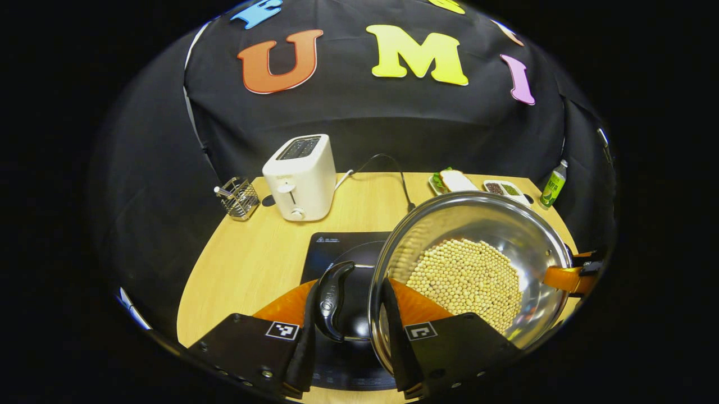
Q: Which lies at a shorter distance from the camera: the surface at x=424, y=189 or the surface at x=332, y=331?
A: In the comparison between the surface at x=424, y=189 and the surface at x=332, y=331, the closer to the camera is the surface at x=332, y=331.
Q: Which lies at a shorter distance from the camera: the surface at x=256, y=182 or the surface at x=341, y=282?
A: In the comparison between the surface at x=256, y=182 and the surface at x=341, y=282, the closer to the camera is the surface at x=341, y=282.
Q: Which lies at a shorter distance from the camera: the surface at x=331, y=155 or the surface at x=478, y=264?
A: In the comparison between the surface at x=331, y=155 and the surface at x=478, y=264, the closer to the camera is the surface at x=478, y=264.
